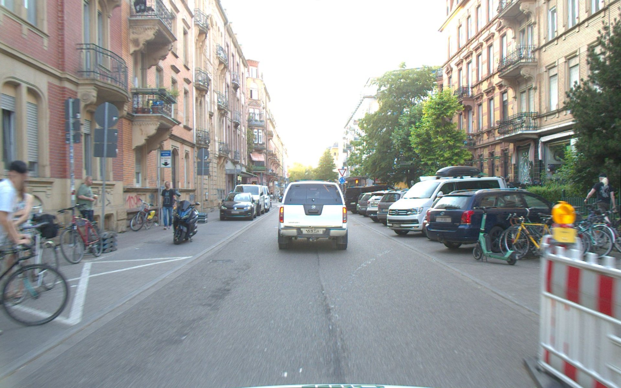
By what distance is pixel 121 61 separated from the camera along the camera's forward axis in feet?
55.1

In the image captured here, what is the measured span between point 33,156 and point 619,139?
1628cm

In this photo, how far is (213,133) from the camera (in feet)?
127

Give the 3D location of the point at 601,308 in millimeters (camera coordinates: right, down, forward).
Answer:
(1990, 779, 3634)

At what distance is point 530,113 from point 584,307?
96.8 ft

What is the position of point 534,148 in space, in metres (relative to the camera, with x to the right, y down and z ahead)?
(12.45, -2.28, 29.71)

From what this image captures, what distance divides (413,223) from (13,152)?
39.6ft

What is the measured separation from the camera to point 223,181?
4433 cm

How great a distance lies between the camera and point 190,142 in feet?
98.6

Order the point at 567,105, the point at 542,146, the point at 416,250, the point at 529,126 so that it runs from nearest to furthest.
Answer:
the point at 416,250 < the point at 567,105 < the point at 542,146 < the point at 529,126

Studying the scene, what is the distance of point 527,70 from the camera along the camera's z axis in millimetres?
29478

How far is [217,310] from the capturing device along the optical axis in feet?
22.2

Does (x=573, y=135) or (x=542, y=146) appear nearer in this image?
(x=573, y=135)

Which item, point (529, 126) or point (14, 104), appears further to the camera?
point (529, 126)

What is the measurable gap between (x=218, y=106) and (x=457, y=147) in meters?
18.1

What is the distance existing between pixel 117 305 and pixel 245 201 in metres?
21.1

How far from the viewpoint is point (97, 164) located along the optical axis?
1655cm

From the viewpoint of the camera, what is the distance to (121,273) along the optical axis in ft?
31.2

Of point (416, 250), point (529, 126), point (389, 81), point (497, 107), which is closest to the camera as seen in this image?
point (416, 250)

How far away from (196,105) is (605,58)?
79.4 feet

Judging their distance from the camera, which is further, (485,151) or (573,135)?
(485,151)

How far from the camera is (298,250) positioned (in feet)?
45.1

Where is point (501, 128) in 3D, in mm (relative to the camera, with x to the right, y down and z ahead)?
(12502, -4007, 35132)
